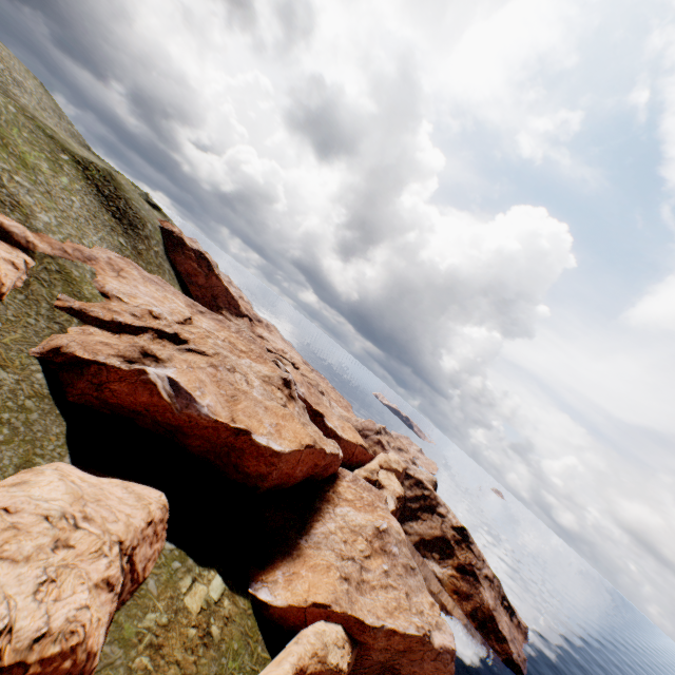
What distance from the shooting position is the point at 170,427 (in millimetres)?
31734

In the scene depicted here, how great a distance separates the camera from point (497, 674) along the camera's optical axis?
166ft

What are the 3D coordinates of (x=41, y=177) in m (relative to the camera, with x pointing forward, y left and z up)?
(42.47, 37.23, 20.11)

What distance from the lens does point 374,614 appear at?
106 feet

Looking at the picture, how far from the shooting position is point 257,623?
28.3 m

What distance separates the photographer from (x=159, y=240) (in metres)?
64.4

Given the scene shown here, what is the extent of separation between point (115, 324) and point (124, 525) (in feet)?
69.6

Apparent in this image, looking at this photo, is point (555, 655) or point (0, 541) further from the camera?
point (555, 655)

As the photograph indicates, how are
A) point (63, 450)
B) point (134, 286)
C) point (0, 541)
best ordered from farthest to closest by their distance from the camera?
1. point (134, 286)
2. point (63, 450)
3. point (0, 541)

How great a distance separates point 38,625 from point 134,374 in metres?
16.6

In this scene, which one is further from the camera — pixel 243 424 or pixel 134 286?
pixel 134 286

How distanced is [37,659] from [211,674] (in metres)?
16.3

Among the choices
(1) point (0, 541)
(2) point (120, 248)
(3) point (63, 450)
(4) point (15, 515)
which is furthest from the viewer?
(2) point (120, 248)

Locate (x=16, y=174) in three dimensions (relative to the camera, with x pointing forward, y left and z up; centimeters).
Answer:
(3741, 3559, 1806)

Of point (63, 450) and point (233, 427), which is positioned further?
point (233, 427)

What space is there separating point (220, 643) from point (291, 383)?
119 feet

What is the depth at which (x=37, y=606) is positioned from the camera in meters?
14.1

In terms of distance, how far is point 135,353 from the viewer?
2998 cm

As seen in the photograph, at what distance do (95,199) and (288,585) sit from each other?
58904mm

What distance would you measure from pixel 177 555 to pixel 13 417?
15.0 meters

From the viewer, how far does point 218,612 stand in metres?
25.8

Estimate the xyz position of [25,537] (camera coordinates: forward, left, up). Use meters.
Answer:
(15.78, 14.57, -9.35)

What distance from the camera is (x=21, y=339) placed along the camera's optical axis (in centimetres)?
2605
